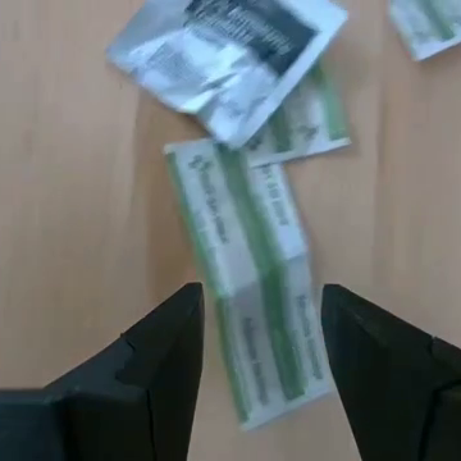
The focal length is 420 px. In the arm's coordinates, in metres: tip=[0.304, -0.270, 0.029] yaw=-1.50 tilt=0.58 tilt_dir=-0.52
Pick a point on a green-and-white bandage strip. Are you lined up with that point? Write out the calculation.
Green-and-white bandage strip: at (251, 277)
Spot straight below the gripper: (243, 303)
Offset right in the image ≈ 0.003 m
Offset up in the image ≈ 0.008 m
Image right, in the arm's axes = (cos(yaw), sin(yaw)) = (cos(-1.50), sin(-1.50)) = (0.071, -0.997)
Image up, in the arm's axes = (-sin(yaw), cos(yaw)) = (0.997, 0.071)
Move = offset right · image right + offset up · image up = 0.003 · (0.071, -0.997) + 0.008 · (0.997, 0.071) = (0.008, -0.002) m
Target = tip + move = (0.304, -0.270) + (0.008, -0.002) = (0.312, -0.272) m
Distance to move = √(0.008² + (-0.002)²) = 0.008 m
Lined up (within 0.02 m)? 0.008 < 0.02, so yes
